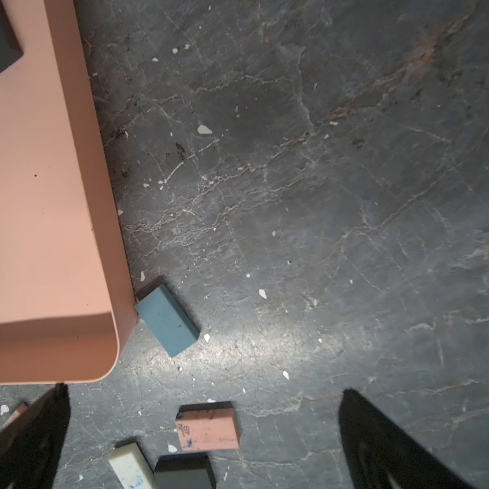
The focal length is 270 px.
[request] If a printer prints this photo starting from its bottom edge, which of the pink eraser near (206, 428) or the blue eraser near (160, 311) gets printed first?
[reply] the pink eraser
[request] Scanning this photo from top to bottom, which of the pink eraser near (206, 428) or the blue eraser near (160, 311) do you reach last?
[reply] the pink eraser
[request] Sliding the blue eraser near (160, 311) straight sideways out of the frame, which way is the shorter trip, left or right?
[reply] left
